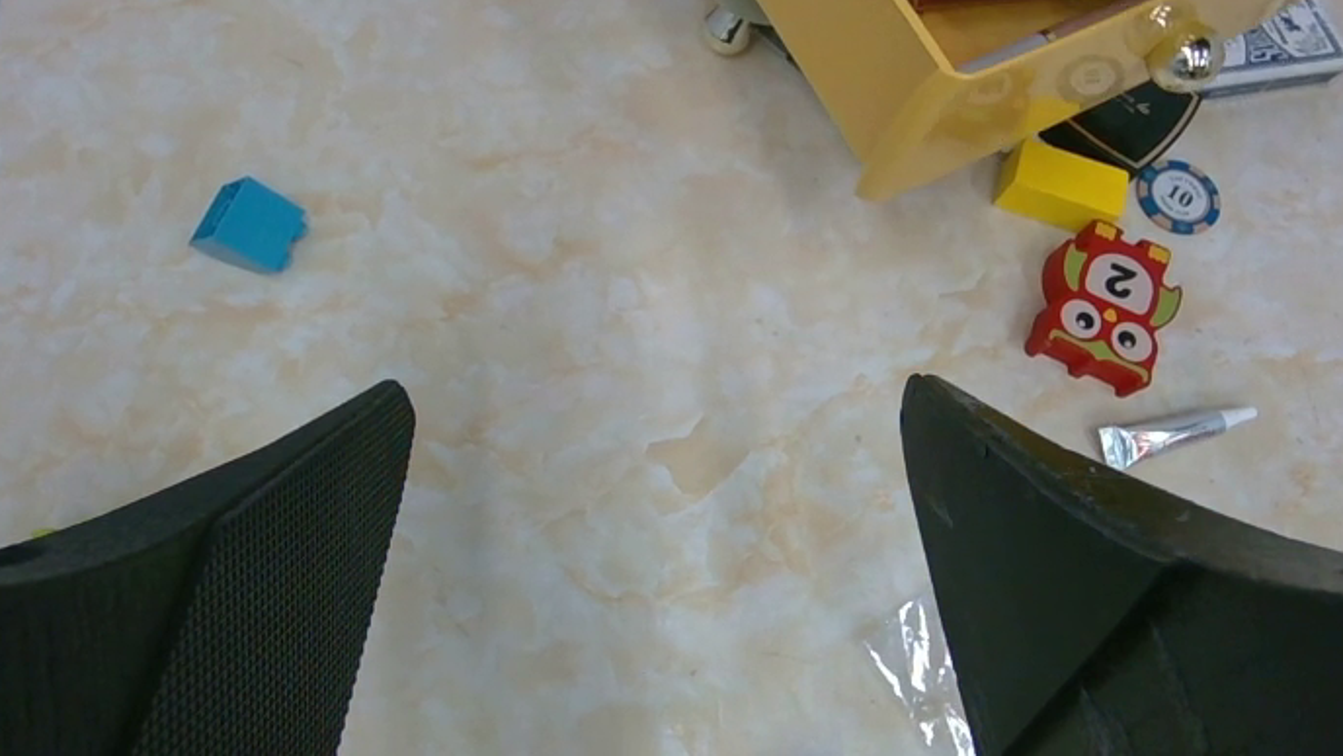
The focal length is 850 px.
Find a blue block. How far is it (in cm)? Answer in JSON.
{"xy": [254, 223], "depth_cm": 36.0}
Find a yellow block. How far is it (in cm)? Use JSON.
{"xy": [1064, 190], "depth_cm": 38.1}
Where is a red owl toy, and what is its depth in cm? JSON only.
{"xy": [1109, 297], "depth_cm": 36.7}
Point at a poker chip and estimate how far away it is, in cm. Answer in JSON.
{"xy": [1180, 200], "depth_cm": 40.5}
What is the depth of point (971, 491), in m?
0.115
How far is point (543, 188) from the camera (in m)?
0.397
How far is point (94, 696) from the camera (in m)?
0.065
